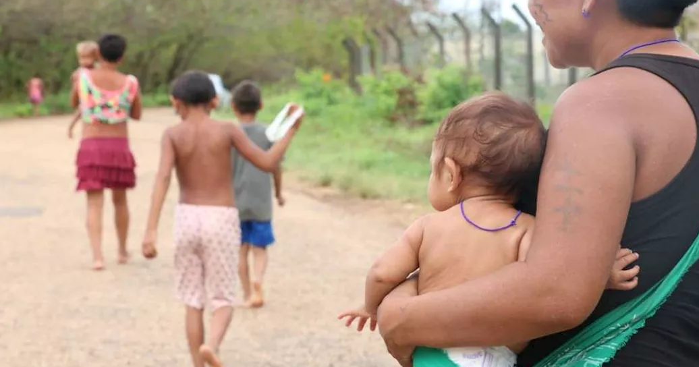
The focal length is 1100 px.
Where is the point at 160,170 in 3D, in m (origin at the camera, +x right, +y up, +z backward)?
(-0.94, 0.07, -5.47)

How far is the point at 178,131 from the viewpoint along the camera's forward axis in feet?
18.2

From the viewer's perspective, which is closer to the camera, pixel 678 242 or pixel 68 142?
pixel 678 242

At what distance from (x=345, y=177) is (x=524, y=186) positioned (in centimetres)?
1165

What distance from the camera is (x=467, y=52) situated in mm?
18886

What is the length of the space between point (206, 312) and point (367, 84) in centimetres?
1584

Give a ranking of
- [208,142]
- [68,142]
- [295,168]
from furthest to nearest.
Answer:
[68,142], [295,168], [208,142]

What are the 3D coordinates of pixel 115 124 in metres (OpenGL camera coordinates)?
(-1.82, 0.46, -8.59)

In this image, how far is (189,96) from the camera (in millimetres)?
5547

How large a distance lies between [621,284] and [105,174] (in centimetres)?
714

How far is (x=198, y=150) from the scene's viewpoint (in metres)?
5.53

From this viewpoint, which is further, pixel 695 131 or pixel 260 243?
pixel 260 243

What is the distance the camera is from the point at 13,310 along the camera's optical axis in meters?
7.17

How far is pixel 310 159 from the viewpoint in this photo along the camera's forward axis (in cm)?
1678

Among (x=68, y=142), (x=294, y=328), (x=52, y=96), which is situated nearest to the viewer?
(x=294, y=328)

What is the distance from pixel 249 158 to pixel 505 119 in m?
3.59

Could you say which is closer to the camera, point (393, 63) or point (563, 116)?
point (563, 116)

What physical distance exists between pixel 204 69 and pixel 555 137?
45568mm

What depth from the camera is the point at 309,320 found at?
6.90m

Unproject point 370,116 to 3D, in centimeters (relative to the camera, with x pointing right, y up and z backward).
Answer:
(43, 134, -2200)

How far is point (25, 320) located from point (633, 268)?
18.7ft

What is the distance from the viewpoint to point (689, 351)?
184 centimetres

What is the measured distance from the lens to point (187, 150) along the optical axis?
5530 millimetres
